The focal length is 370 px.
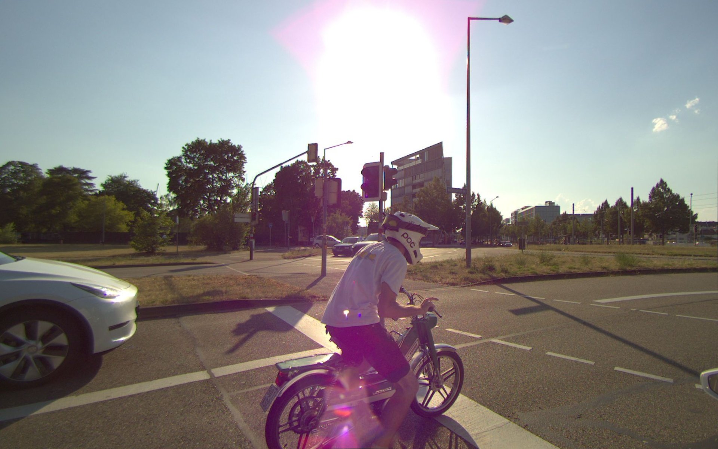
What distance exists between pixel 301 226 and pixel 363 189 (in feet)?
187

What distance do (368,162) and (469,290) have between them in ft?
13.2

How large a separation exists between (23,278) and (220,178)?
254 feet

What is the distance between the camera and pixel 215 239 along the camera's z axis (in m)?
32.6

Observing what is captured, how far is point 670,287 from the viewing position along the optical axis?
32.1 ft

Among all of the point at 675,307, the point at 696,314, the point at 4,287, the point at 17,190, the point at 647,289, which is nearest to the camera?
the point at 4,287

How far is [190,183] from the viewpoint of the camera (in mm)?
70717

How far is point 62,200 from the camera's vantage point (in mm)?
67187

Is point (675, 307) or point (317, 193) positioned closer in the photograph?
point (675, 307)

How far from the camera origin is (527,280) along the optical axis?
10937 millimetres

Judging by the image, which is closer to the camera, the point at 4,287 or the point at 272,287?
the point at 4,287

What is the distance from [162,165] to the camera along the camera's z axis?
6916 cm

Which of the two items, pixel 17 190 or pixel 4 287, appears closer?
pixel 4 287

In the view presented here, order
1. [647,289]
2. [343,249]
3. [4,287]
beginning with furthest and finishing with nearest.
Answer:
1. [647,289]
2. [4,287]
3. [343,249]

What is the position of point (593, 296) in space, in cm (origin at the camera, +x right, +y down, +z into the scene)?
(519, 150, 825)

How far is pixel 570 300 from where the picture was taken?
7.87 m

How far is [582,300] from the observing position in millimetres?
7796

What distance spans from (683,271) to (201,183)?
227 feet

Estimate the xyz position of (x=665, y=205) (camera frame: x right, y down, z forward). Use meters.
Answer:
(65.78, -4.54, 79.62)

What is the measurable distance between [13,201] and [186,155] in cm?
3179

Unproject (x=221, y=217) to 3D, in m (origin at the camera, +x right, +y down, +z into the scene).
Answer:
(-12.46, -0.86, 32.71)

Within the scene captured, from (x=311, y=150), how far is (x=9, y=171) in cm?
8309

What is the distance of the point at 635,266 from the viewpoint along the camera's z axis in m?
14.2
